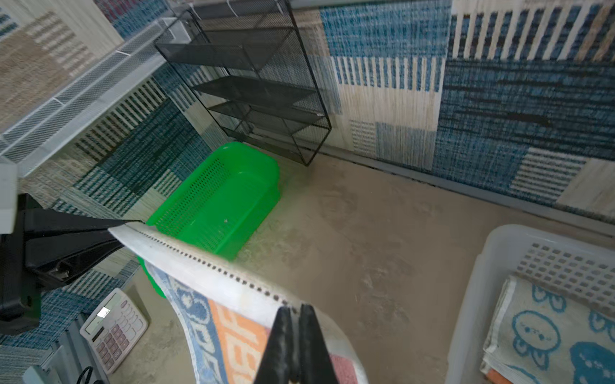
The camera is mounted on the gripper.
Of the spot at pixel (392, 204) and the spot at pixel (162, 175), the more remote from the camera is the spot at pixel (162, 175).
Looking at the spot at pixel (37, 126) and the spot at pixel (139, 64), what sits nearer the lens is the spot at pixel (37, 126).
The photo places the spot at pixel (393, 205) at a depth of 55.5 cm.
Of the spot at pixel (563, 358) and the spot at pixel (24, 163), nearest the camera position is the spot at pixel (563, 358).
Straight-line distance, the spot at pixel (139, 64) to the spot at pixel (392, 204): 66.7 cm.
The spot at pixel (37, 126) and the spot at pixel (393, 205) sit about 75.4 cm from each other.
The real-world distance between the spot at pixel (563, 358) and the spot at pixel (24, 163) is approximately 93.1 cm.
